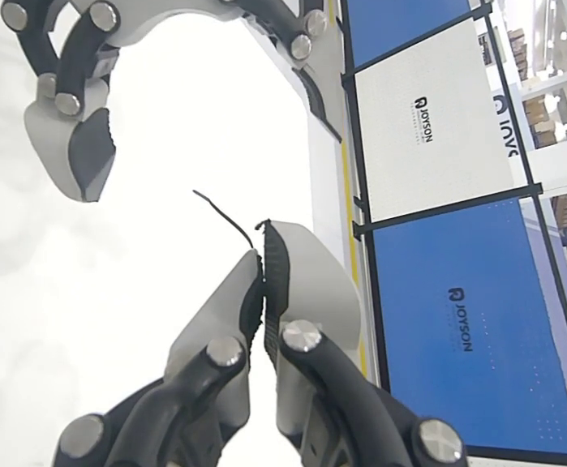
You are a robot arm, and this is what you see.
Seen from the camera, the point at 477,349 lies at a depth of 201 centimetres.
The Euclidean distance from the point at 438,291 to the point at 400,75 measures 164 centimetres.
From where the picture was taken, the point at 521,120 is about 243 centimetres away.
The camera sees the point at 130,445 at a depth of 6 centimetres.
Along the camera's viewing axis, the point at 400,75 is 284 centimetres out.
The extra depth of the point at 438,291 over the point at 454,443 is 218 centimetres.
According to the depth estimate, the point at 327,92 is 16 centimetres from the camera.
